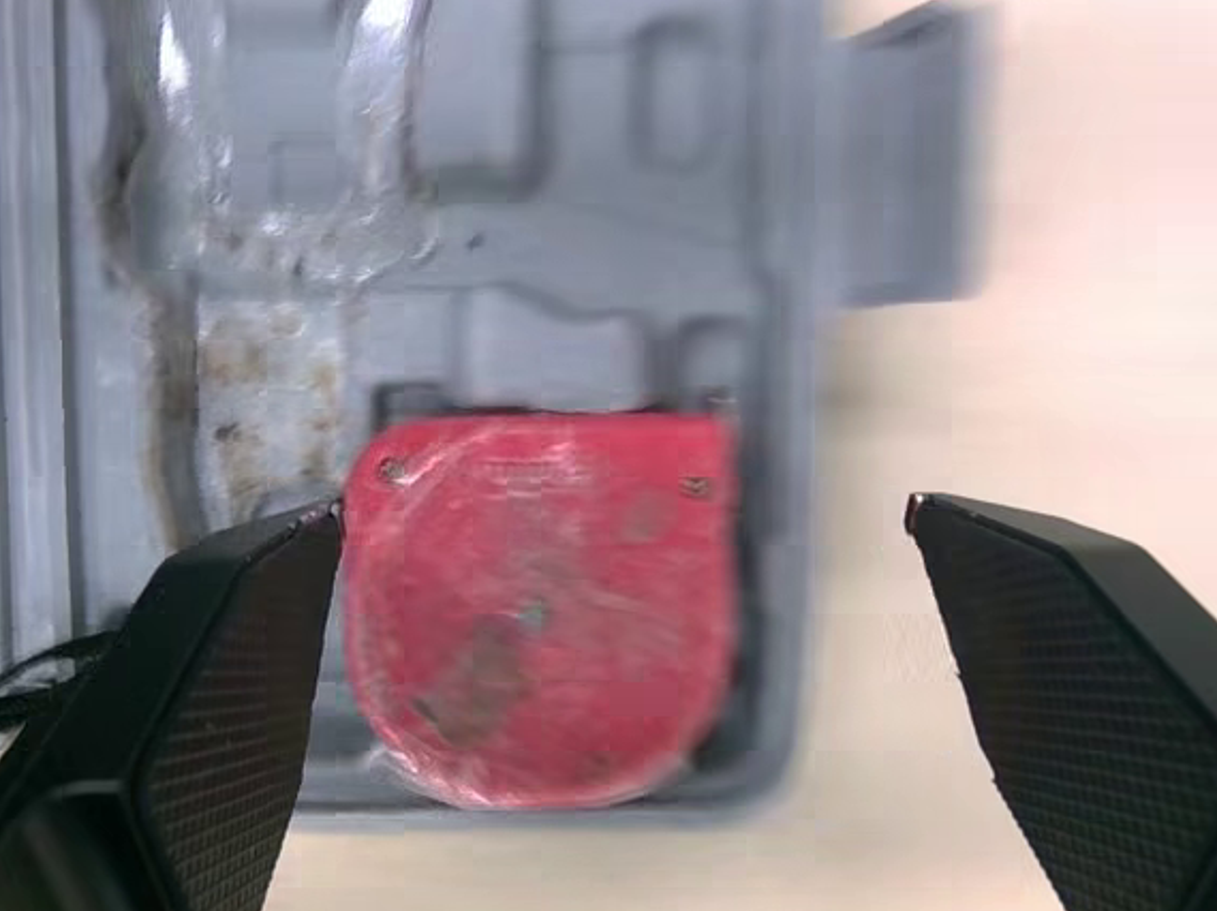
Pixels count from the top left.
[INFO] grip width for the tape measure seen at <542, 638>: 6.0 centimetres.
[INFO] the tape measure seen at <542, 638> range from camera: 13.0 centimetres.
